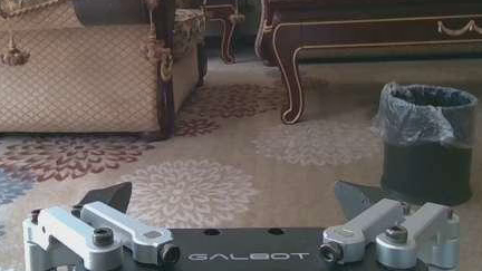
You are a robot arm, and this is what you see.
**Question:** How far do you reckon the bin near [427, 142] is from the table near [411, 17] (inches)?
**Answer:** 27.9 inches.

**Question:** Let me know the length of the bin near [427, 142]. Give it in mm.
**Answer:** 320 millimetres.

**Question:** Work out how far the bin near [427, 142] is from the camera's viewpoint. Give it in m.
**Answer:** 1.062 metres.

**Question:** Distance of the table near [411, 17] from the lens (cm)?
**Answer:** 161.2 centimetres.

